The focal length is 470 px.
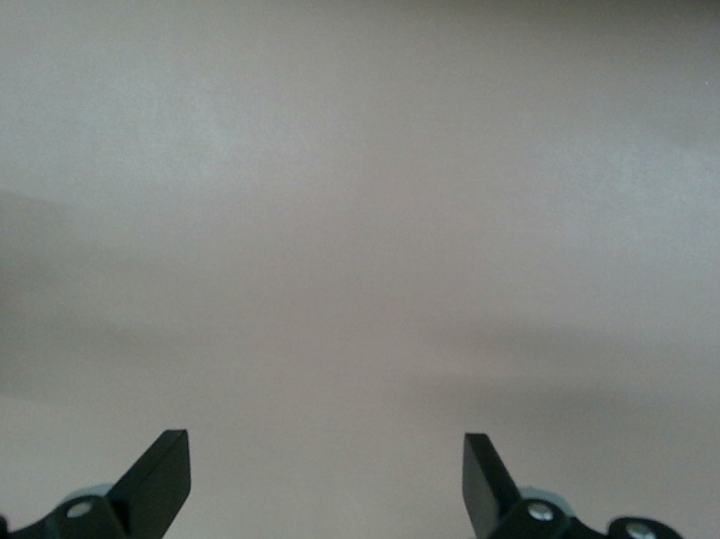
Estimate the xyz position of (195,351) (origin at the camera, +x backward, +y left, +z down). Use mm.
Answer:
(-564, 199, 99)

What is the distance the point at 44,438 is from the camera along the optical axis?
1.911 ft

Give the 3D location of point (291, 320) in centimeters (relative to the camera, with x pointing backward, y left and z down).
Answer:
(-55.5, 8.2, 6.0)

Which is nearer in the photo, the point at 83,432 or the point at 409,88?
the point at 409,88

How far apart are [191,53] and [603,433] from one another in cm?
65.8

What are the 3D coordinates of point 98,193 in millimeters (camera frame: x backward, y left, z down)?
(-546, 307, -89)

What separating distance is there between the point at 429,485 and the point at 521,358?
0.639ft

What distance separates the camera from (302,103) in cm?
52.7

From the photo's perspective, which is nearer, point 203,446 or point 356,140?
point 356,140

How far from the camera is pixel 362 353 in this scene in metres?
0.558

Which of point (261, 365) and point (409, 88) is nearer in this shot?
point (409, 88)

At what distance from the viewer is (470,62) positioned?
516mm

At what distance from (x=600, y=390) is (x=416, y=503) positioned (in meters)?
0.264

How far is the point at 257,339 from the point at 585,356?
0.391m

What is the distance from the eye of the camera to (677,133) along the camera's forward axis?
51.7 cm

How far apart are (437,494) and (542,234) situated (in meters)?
0.343

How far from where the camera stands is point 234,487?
58.3 centimetres

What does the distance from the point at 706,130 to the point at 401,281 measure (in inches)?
14.95

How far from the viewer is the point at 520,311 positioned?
546 mm

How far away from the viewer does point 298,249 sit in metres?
0.545

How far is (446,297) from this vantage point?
0.547 meters
